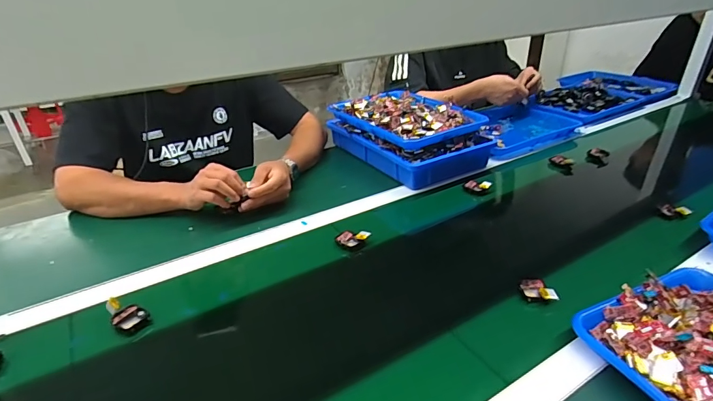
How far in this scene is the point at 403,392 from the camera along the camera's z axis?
44.9 cm

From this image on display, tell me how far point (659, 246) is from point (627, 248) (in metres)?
0.071

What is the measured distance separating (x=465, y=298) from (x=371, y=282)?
36.3 centimetres

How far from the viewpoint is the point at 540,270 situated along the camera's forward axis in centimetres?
139.1

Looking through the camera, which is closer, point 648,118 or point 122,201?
point 122,201

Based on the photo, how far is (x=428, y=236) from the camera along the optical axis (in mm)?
1574

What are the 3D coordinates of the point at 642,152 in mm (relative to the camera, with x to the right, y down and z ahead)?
(1107, -187, 1583)

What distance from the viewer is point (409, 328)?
4.957ft

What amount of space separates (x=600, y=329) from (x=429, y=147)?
0.482 m

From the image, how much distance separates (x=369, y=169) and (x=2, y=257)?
0.697 metres

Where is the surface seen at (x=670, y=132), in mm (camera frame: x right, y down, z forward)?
(1105, -239, 1437)

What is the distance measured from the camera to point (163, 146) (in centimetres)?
93.1

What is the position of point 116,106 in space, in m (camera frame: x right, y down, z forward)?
(-0.504, -0.198, 0.855)

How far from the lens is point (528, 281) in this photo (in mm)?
578

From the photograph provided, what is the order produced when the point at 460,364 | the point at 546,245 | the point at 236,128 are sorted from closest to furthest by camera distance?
the point at 460,364 → the point at 236,128 → the point at 546,245

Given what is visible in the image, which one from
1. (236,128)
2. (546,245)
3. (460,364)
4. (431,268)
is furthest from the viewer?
(431,268)

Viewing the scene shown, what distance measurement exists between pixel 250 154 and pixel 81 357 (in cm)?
66.2

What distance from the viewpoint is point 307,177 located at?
92.1 centimetres

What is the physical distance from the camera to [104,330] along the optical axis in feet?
1.738

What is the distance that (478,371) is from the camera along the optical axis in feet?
1.524

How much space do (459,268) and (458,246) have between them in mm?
84

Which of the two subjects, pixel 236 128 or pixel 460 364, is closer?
pixel 460 364

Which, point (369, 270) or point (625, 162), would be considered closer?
point (369, 270)
